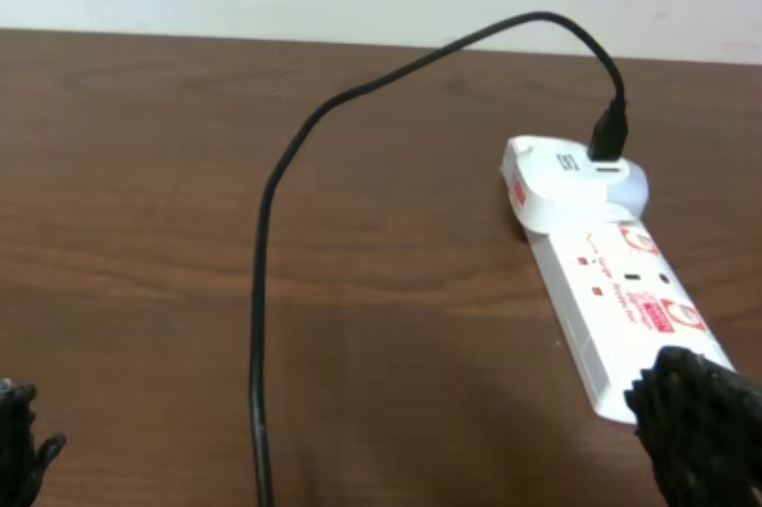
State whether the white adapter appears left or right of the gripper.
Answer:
Right.
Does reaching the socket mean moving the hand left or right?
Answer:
Right.
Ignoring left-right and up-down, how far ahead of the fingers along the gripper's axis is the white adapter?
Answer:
0.240 m.
